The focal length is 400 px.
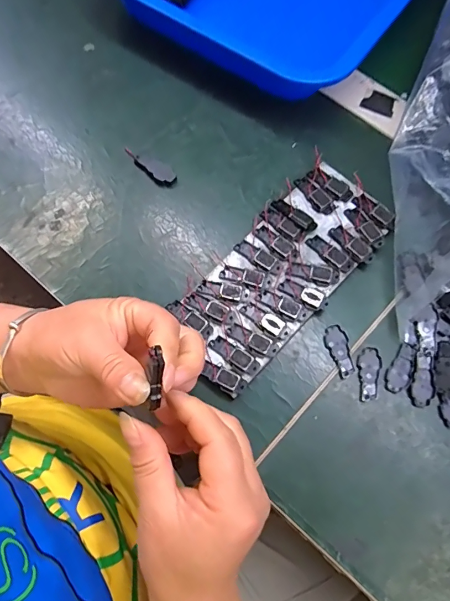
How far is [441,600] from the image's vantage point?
251mm

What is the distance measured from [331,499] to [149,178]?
287 mm

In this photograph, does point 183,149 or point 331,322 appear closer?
point 331,322

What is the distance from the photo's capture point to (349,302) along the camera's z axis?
319mm

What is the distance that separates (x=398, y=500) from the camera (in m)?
0.272

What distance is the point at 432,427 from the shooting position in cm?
29.0

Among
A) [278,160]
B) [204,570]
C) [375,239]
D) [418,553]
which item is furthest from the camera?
[278,160]

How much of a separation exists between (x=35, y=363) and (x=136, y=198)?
16.9 cm

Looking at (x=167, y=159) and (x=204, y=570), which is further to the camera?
(x=167, y=159)

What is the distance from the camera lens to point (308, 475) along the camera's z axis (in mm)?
274

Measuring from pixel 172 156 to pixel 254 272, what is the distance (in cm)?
12.9

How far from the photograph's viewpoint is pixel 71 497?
26.4 cm

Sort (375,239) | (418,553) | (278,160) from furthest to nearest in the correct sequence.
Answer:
(278,160) → (375,239) → (418,553)

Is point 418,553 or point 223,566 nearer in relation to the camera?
point 223,566

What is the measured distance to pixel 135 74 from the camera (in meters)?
0.396

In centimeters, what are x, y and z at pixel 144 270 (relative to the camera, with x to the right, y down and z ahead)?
(-6.5, -2.2, 31.5)

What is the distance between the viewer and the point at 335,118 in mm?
385

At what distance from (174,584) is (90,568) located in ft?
0.272

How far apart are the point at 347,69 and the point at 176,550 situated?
1.173 feet

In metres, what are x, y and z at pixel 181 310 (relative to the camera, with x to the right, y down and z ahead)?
(-0.034, 0.009, 0.301)

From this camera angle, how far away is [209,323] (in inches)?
11.76

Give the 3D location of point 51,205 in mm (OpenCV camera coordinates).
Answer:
(-149, -79, 336)

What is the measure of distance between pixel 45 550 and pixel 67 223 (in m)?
0.240
